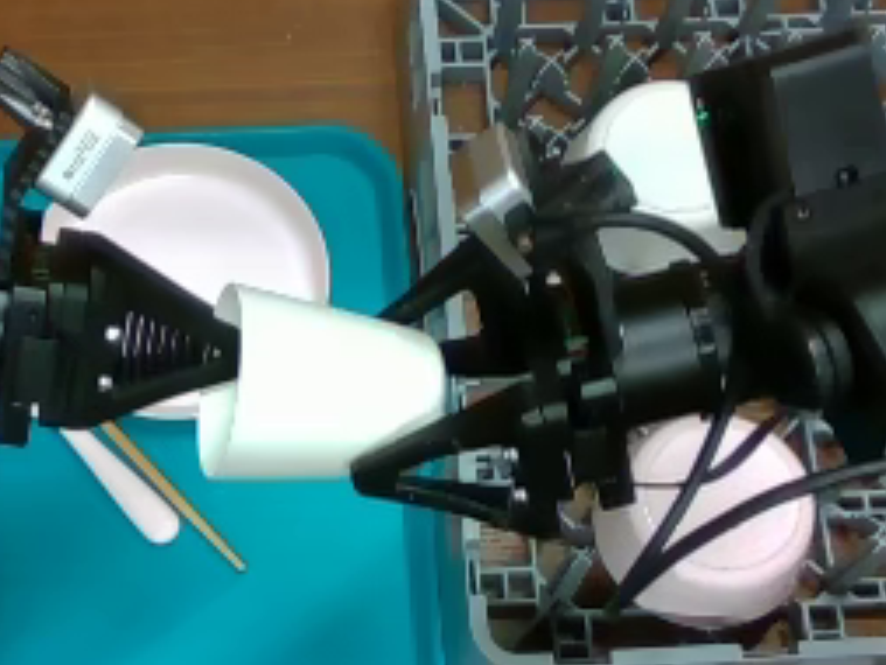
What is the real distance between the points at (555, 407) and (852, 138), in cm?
13.7
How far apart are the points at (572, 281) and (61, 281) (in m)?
0.19
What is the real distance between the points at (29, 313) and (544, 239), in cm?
20.4
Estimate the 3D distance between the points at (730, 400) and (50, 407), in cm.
25.5
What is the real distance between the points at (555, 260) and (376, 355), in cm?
8.2
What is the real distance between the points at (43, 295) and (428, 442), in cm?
14.7
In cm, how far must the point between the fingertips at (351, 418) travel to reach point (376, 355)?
3.7
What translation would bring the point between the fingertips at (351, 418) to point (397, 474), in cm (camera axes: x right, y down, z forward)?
1.5, 2.1, -3.5
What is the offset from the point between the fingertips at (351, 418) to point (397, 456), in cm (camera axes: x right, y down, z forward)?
1.5, 1.4, -4.0
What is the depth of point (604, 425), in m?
0.56
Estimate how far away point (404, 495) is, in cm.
59.8
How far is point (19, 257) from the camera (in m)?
0.59
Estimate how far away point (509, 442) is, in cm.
56.2
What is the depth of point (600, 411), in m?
0.56
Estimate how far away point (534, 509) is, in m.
0.59
